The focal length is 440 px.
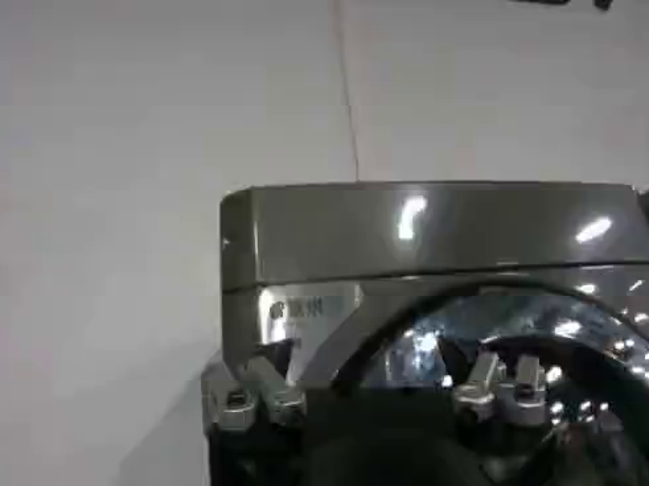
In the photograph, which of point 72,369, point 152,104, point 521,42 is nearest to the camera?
point 72,369

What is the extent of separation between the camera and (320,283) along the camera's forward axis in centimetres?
52.3

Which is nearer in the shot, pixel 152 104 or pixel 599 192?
pixel 599 192

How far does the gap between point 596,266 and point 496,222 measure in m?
0.160

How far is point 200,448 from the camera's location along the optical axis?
3.622ft

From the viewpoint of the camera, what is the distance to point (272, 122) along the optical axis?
1.530 meters

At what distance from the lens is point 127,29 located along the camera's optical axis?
1.576 m

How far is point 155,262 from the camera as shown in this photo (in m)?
1.270

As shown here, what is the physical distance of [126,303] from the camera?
3.979 feet

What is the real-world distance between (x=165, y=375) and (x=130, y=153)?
691mm

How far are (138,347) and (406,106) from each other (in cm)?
124.3

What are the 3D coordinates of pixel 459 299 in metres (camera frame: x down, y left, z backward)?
(0.071, -0.171, -0.541)

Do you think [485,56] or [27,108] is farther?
[485,56]

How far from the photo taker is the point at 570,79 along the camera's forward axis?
1926mm

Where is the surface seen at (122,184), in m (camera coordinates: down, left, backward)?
(-0.176, 0.604, -1.345)

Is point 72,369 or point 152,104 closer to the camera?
point 72,369

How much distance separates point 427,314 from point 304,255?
167 millimetres

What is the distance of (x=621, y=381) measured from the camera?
530mm

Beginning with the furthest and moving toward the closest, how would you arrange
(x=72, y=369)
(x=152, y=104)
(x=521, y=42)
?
(x=521, y=42), (x=152, y=104), (x=72, y=369)

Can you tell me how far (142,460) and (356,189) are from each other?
91.1cm

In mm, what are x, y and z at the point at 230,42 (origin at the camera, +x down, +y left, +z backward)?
(-739, 343, -1636)

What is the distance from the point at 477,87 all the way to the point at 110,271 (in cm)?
153.3

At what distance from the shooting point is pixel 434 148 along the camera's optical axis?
5.303 ft
